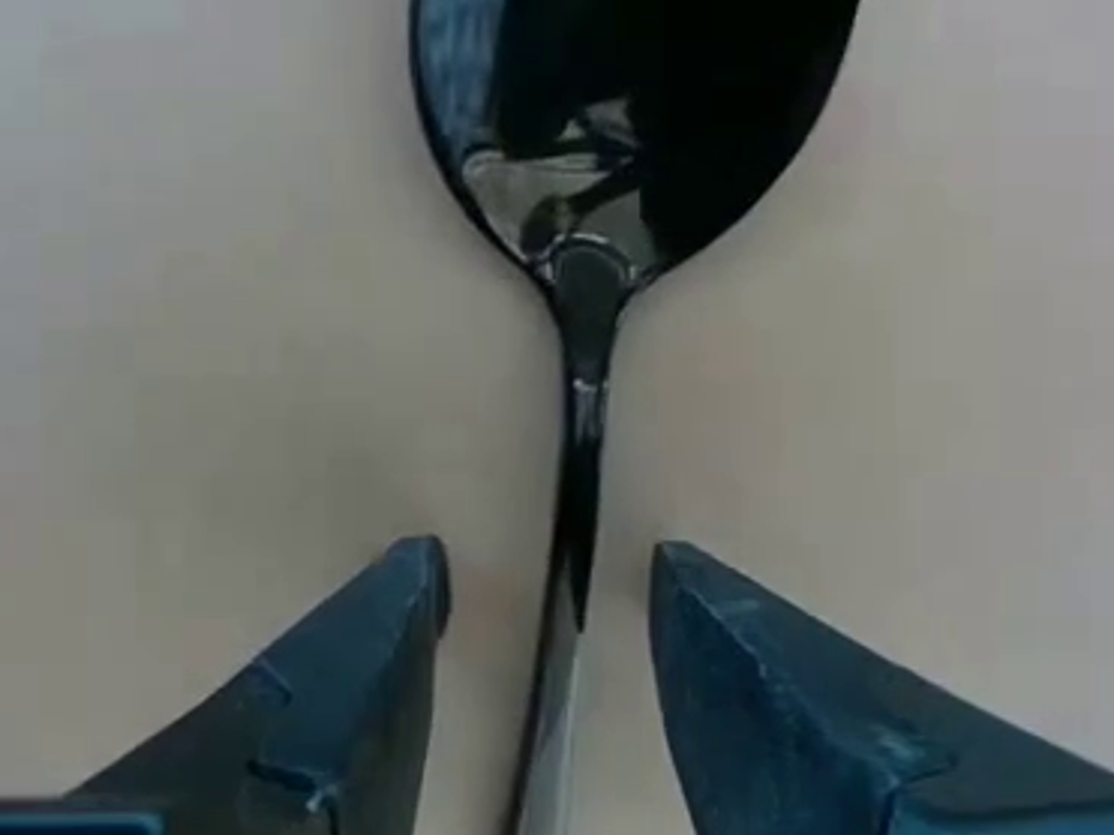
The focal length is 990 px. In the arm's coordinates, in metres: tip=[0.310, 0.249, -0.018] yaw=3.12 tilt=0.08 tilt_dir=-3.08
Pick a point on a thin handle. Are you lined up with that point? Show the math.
Thin handle: at (566, 497)
Where the gripper would land: (563, 602)
Error right in the picture ~ 0.000 m
Error up in the picture ~ 0.013 m
Picture right, in the arm's axes = (cos(yaw), sin(yaw)) = (cos(3.12), sin(3.12)) = (-1.000, 0.022)
Picture up, in the arm's axes = (-sin(yaw), cos(yaw)) = (-0.022, -1.000)
Move = error right * picture right + error up * picture up = 0.000 * (-1.000, 0.022) + 0.013 * (-0.022, -1.000) = (0.000, -0.013) m
Goal = tip + move = (0.310, 0.249) + (0.000, -0.013) = (0.310, 0.236) m
Length of the move = sqrt(0.000**2 + (-0.013)**2) = 0.013 m
Lined up (within 0.02 m)? 0.013 < 0.02, so yes
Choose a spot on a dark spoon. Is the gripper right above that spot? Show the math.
Dark spoon: at (641, 46)
Where the gripper would land: (563, 602)
Error right in the picture ~ 0.006 m
Error up in the picture ~ 0.057 m
Picture right, in the arm's axes = (cos(yaw), sin(yaw)) = (cos(3.12), sin(3.12)) = (-1.000, 0.022)
Picture up, in the arm's axes = (-sin(yaw), cos(yaw)) = (-0.022, -1.000)
Move = error right * picture right + error up * picture up = 0.006 * (-1.000, 0.022) + 0.057 * (-0.022, -1.000) = (-0.007, -0.057) m
Goal = tip + move = (0.310, 0.249) + (-0.007, -0.057) = (0.303, 0.192) m
Length of the move = sqrt((-0.007)**2 + (-0.057)**2) = 0.057 m
Lined up (within 0.02 m)? 0.057 >= 0.02, so no
